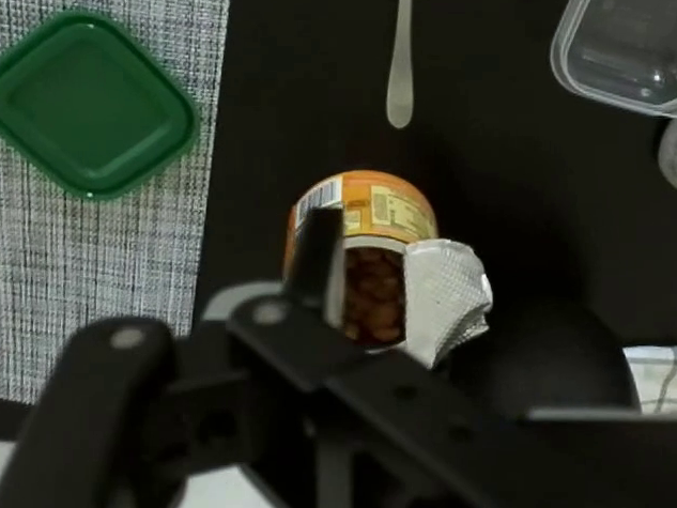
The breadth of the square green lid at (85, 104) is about 9.0 centimeters.
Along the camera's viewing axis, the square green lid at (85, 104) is 39.0 centimeters out.
